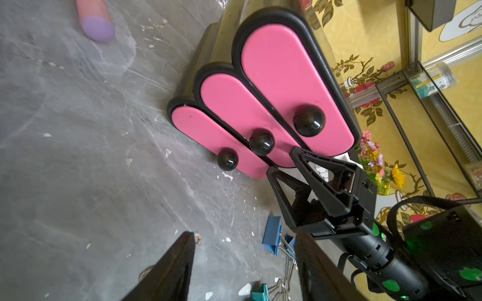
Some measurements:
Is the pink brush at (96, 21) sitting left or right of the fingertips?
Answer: Left.
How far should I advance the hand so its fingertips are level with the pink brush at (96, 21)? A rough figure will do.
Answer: 13 centimeters.
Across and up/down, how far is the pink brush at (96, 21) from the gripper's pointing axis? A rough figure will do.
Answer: Left 14 centimeters, up 12 centimeters.
